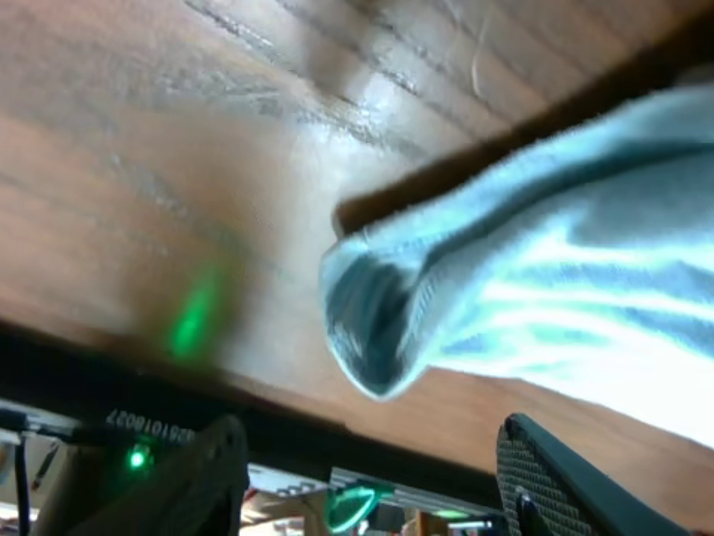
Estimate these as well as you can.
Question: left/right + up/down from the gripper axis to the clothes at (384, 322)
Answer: right by 4 millimetres / up by 3 millimetres

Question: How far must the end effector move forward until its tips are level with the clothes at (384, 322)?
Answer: 38 millimetres

